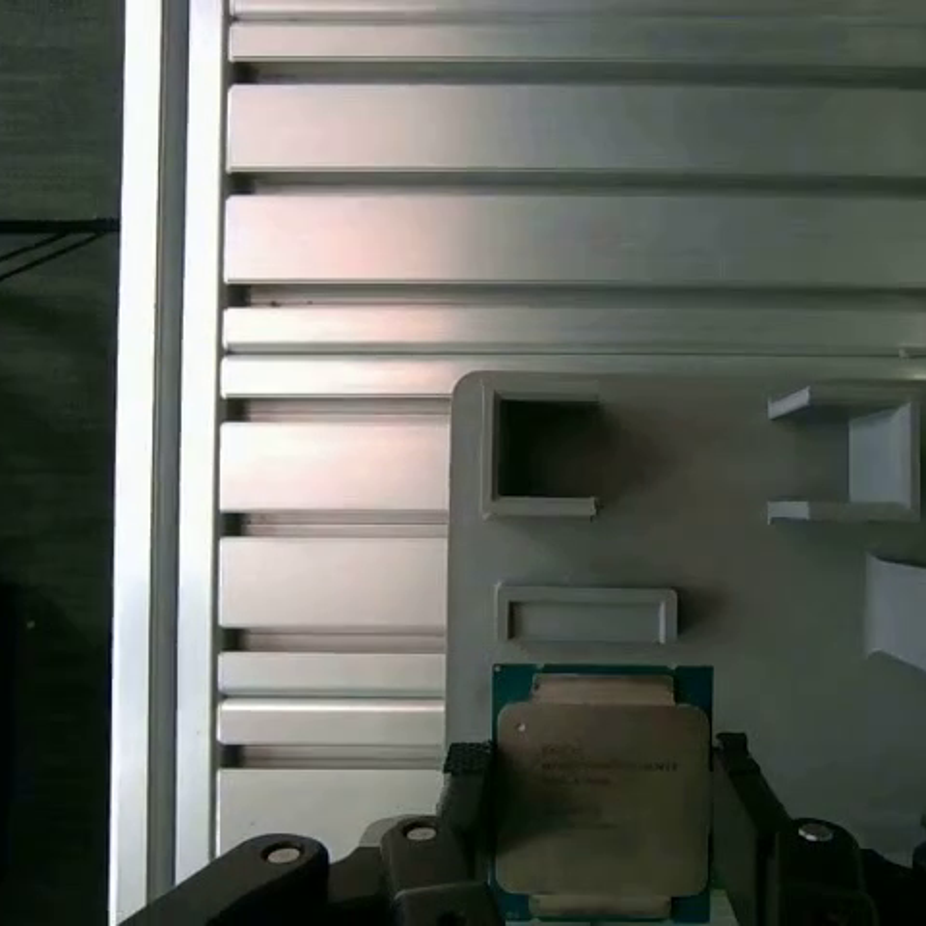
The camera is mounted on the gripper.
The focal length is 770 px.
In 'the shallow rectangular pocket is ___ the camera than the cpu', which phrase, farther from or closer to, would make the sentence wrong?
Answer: closer to
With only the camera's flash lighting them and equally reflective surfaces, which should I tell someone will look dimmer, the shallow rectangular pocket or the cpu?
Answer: the shallow rectangular pocket
